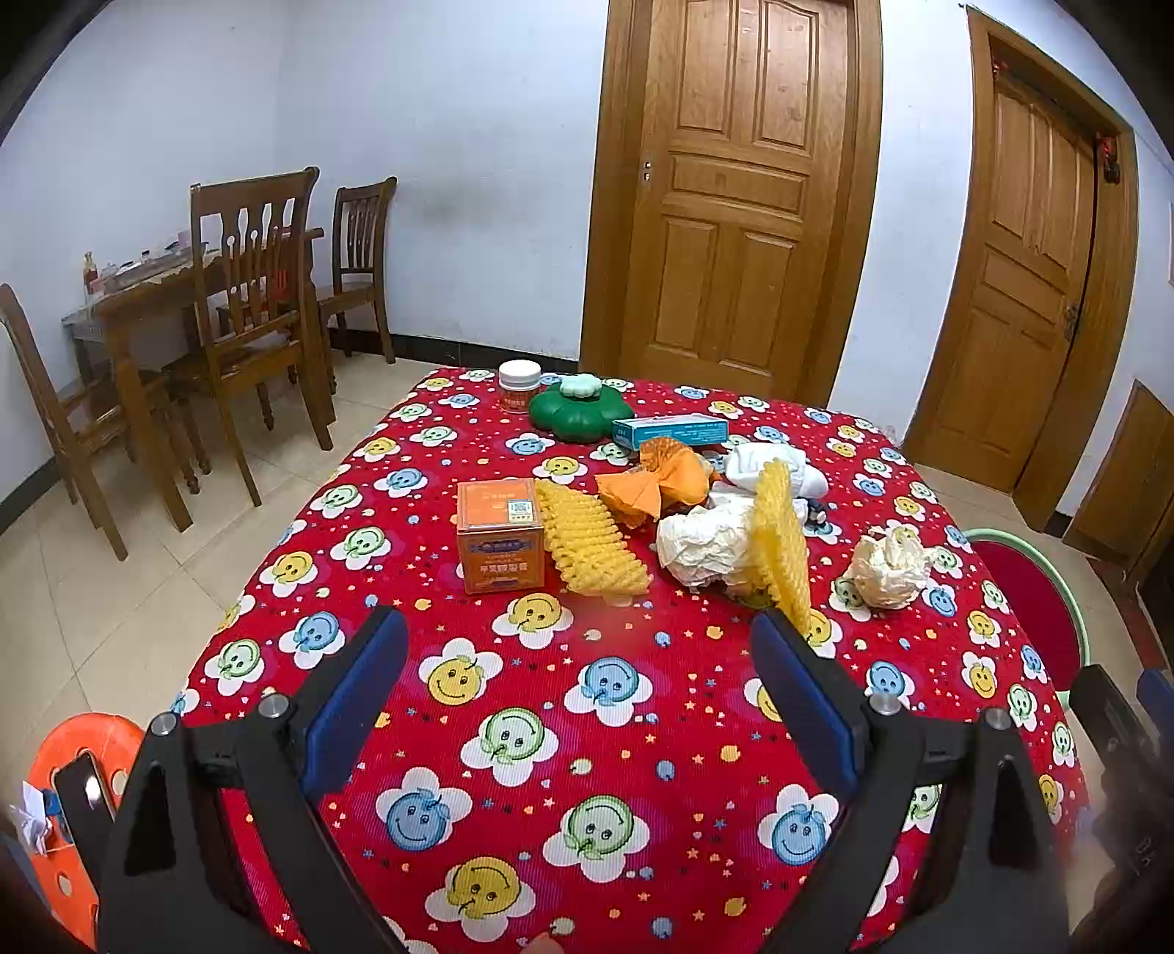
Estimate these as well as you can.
Is the breadth of the orange box at x=499, y=521 smaller than 7 centimetres? Write 1 for yes and 0 for no.
Answer:
1
I'd like the distance from the camera to the red smiley cloth. No need to be exact. Don't use digits.
Answer:
Sixteen centimetres.
Please, the length of the orange box at x=499, y=521? No need to be exact. Don't use digits.
Answer:
Six centimetres.
What distance separates the orange box at x=499, y=521 from the red smiley cloth at x=585, y=770? No need to be exact. Don't use digits.
Answer:
Thirteen centimetres.
